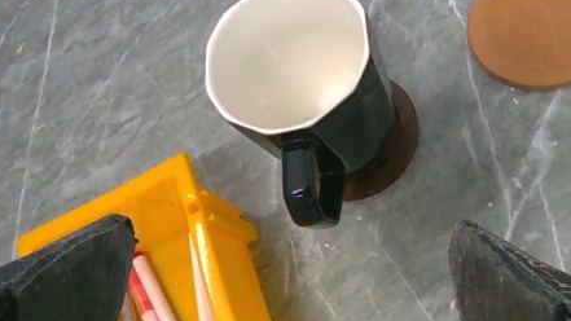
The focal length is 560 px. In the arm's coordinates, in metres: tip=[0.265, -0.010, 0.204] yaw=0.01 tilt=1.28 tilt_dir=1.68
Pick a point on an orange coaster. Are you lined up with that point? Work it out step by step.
Orange coaster: pixel (547, 9)
Spot straight below the gripper: (408, 312)
Offset right in the picture ≈ 0.098 m
Offset up in the picture ≈ 0.180 m
Picture right, in the arm's axes = (cos(yaw), sin(yaw)) = (cos(0.01), sin(0.01)) = (1.000, 0.010)
Picture up, in the arm's axes = (-sin(yaw), cos(yaw)) = (-0.010, 1.000)
Move = offset right × picture right + offset up × picture up = 0.098 × (1.000, 0.010) + 0.180 × (-0.010, 1.000) = (0.096, 0.181) m
New position = tip + move = (0.265, -0.010) + (0.096, 0.181) = (0.361, 0.171) m
Distance to move = √(0.096² + 0.181²) = 0.205 m
Lined up (within 0.02 m)? 0.205 ≥ 0.02, so no
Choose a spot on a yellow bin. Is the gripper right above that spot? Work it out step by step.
Yellow bin: pixel (161, 199)
Spot straight below the gripper: (408, 312)
Offset right in the picture ≈ -0.135 m
Offset up in the picture ≈ 0.061 m
Picture right, in the arm's axes = (cos(yaw), sin(yaw)) = (cos(0.01), sin(0.01)) = (1.000, 0.010)
Picture up, in the arm's axes = (-sin(yaw), cos(yaw)) = (-0.010, 1.000)
Move = offset right × picture right + offset up × picture up = -0.135 × (1.000, 0.010) + 0.061 × (-0.010, 1.000) = (-0.136, 0.060) m
New position = tip + move = (0.265, -0.010) + (-0.136, 0.060) = (0.129, 0.050) m
Distance to move = √((-0.136)² + 0.060²) = 0.149 m
Lined up (within 0.02 m)? 0.149 ≥ 0.02, so no
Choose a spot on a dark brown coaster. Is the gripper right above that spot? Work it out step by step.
Dark brown coaster: pixel (386, 167)
Spot straight below the gripper: (408, 312)
Offset right in the picture ≈ -0.008 m
Offset up in the picture ≈ 0.087 m
Picture right, in the arm's axes = (cos(yaw), sin(yaw)) = (cos(0.01), sin(0.01)) = (1.000, 0.010)
Picture up, in the arm's axes = (-sin(yaw), cos(yaw)) = (-0.010, 1.000)
Move = offset right × picture right + offset up × picture up = -0.008 × (1.000, 0.010) + 0.087 × (-0.010, 1.000) = (-0.009, 0.087) m
New position = tip + move = (0.265, -0.010) + (-0.009, 0.087) = (0.256, 0.077) m
Distance to move = √((-0.009)² + 0.087²) = 0.087 m
Lined up (within 0.02 m)? 0.087 ≥ 0.02, so no
